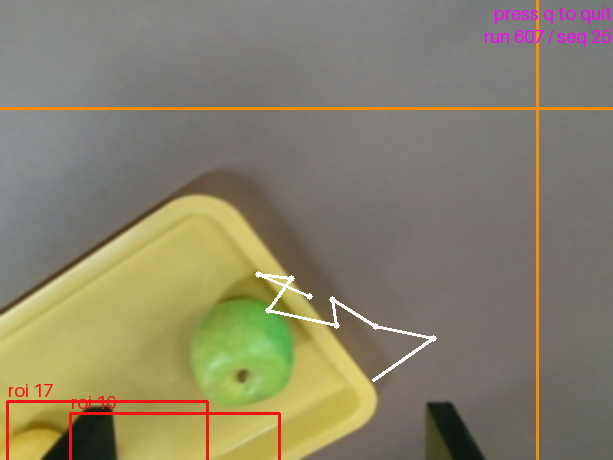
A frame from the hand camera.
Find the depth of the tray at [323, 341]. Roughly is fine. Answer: Depth: 437 millimeters.
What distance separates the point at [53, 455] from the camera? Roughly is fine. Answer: Somewhere near 122 millimeters.
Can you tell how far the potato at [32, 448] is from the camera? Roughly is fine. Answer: Around 464 millimeters.
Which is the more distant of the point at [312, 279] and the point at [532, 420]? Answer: The point at [532, 420] is further away.
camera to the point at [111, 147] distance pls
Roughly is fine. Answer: Depth: 384 millimeters.
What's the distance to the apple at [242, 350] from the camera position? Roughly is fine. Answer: The camera is 390 millimeters from the apple at [242, 350].
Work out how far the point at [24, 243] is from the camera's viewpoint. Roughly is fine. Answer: About 412 millimeters from the camera.
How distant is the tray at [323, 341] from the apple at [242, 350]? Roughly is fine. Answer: 77 millimeters
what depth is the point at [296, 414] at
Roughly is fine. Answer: The camera is 503 millimeters from the point at [296, 414].
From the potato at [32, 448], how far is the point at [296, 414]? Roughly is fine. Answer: 237 millimeters or so.
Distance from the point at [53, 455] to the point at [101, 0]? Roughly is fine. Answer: Close to 309 millimeters.
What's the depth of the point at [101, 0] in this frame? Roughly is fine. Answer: The depth is 342 millimeters.
